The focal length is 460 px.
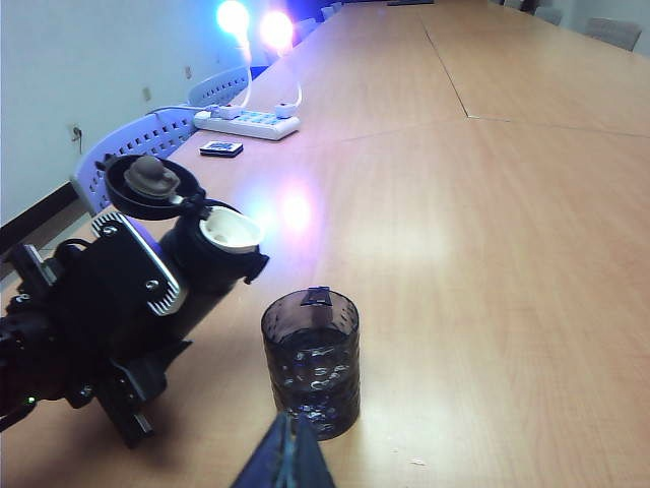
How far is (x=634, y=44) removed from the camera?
1811mm

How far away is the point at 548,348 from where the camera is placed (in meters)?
0.452

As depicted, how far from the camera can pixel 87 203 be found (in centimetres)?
80.0

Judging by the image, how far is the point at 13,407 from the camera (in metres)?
0.277

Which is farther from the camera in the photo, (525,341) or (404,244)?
(404,244)

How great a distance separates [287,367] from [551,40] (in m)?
2.372

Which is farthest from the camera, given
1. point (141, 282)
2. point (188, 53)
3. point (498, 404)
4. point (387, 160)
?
point (188, 53)

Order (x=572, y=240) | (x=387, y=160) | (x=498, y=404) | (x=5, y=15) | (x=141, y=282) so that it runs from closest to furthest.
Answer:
(x=141, y=282)
(x=498, y=404)
(x=572, y=240)
(x=387, y=160)
(x=5, y=15)

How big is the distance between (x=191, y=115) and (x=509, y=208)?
0.863 metres

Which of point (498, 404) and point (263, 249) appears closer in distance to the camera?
point (498, 404)

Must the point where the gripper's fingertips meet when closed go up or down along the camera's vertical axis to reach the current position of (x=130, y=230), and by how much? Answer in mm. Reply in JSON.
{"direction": "up", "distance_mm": 45}

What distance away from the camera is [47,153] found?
2.592 metres

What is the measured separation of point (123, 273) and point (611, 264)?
0.552m

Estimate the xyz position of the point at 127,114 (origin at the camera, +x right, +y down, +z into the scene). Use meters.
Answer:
(-1.456, -0.917, 3.325)

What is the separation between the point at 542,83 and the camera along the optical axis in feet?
4.702

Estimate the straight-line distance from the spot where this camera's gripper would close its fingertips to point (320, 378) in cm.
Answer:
26.0

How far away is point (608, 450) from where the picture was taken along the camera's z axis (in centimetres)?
35.3

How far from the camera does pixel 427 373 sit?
0.432 metres

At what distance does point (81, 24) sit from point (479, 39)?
7.721 feet

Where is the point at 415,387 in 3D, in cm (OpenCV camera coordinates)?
(7.7, 13.1, 41.8)

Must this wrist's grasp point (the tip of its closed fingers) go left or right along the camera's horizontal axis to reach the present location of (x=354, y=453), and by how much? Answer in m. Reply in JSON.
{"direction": "right", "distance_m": 0.028}

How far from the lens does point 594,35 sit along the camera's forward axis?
216.4 centimetres

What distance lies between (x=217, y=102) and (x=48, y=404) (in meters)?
1.253

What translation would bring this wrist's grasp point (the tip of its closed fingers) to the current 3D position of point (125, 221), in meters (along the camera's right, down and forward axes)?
(-0.126, -0.051, 0.210)

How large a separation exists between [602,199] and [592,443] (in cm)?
48.7

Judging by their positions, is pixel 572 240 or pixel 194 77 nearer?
pixel 572 240

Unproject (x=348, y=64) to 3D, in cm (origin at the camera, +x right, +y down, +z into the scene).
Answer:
(7.6, -75.0, 195.4)
